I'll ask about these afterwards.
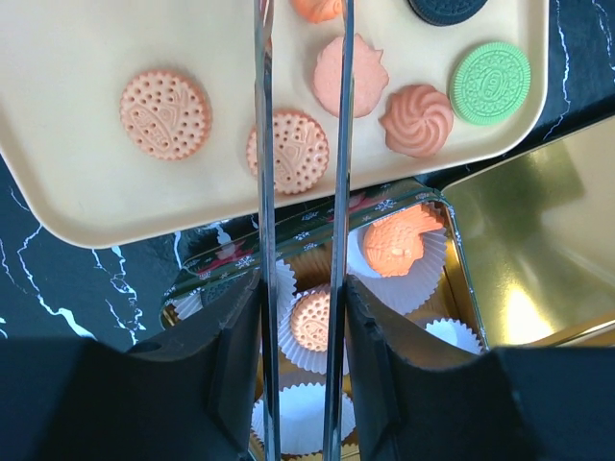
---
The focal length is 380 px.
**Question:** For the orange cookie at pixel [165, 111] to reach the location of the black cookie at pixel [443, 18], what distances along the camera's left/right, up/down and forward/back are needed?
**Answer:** Right by 5.9 inches / up by 1.8 inches / back by 0.3 inches

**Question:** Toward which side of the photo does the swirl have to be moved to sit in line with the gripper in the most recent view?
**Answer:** Left

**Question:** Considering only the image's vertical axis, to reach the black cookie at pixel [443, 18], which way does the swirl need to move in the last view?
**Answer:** Up

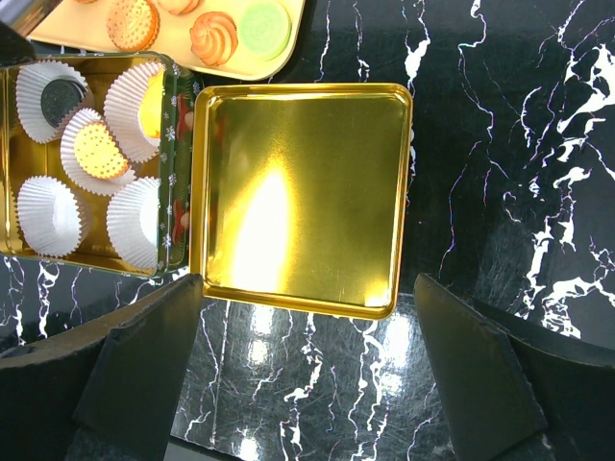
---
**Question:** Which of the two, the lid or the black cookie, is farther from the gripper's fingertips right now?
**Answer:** The black cookie

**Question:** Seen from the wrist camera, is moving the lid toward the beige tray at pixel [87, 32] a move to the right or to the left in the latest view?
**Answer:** Left

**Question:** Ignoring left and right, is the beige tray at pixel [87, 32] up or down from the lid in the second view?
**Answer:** Up

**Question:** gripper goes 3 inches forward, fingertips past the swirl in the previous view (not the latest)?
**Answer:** No

